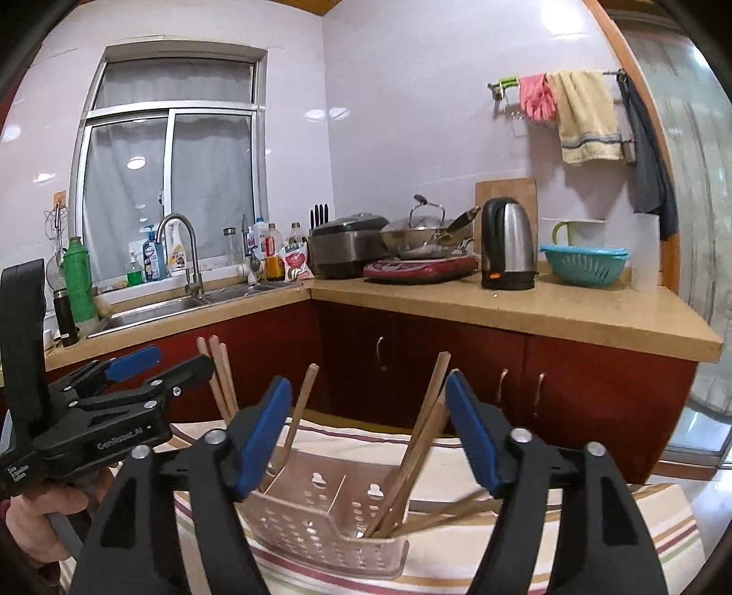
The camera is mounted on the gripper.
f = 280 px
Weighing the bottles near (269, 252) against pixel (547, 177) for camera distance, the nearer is pixel (547, 177).
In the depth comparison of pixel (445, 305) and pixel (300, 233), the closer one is pixel (445, 305).
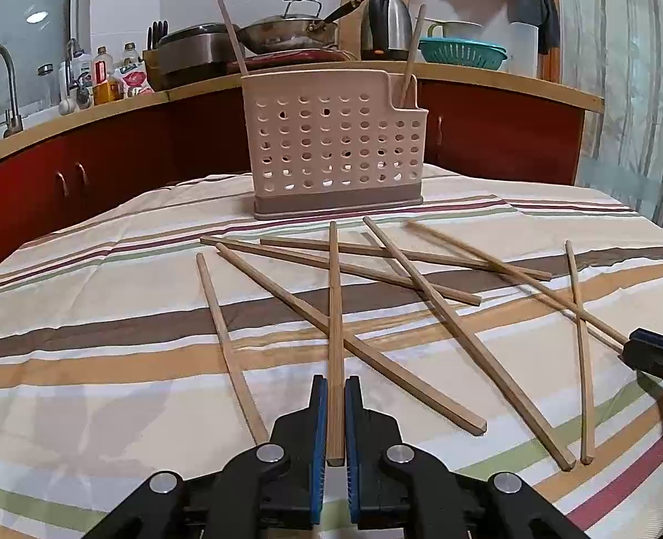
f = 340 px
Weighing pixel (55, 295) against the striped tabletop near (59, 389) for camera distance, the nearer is the striped tabletop near (59, 389).
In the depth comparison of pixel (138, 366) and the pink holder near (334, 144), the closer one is pixel (138, 366).
